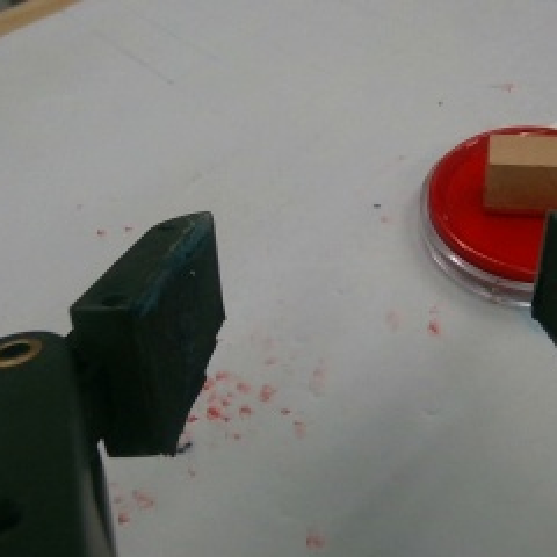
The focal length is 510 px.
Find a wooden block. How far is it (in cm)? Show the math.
Position in the image: (546, 168)
Opposite edges: (543, 138), (543, 210)
Span in pixels = 210 - 138 = 72 px
Actual span ≈ 2.4 cm
Depth = focal length * actual span / span in pixels = 510 * 2.4 / 72 = 17.0 cm
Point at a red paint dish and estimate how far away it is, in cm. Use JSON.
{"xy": [483, 244], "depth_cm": 17.2}
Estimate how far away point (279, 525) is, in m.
0.138
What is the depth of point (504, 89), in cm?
24.4
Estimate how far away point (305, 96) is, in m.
0.259
